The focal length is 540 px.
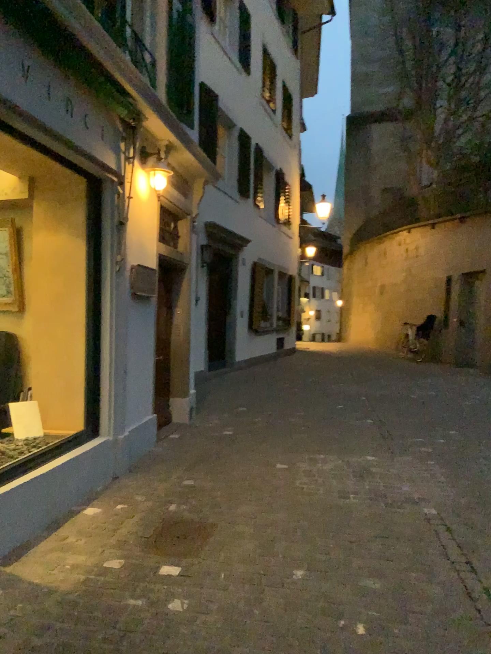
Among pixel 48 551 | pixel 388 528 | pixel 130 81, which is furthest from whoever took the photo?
pixel 130 81

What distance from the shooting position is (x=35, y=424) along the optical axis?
4.38 meters

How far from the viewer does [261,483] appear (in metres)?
4.34

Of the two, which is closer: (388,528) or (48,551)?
(48,551)

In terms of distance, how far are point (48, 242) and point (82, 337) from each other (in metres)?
0.83

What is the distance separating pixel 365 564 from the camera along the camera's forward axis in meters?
3.00

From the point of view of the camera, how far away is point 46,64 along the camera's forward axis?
3156mm

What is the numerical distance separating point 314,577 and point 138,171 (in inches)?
141

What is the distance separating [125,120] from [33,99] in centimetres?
132

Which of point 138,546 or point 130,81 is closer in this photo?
point 138,546

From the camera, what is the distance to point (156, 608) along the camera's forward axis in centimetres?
249

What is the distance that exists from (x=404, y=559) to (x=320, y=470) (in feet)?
5.44

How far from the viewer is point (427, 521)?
3660 mm

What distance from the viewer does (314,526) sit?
11.5 ft

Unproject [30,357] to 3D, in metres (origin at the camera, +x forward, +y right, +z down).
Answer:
(4.70, -1.85, 0.33)

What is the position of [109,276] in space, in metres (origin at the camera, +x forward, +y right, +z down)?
(4.32, -1.07, -0.35)

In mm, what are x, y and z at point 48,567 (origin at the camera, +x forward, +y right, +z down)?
(2842, -1025, 1296)

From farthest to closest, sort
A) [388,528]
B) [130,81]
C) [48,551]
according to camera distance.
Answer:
[130,81]
[388,528]
[48,551]

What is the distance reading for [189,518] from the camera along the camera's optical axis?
11.7 feet

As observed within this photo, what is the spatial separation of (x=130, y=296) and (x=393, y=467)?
2828 mm

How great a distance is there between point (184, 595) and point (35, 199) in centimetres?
319

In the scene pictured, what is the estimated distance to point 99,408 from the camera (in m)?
4.30
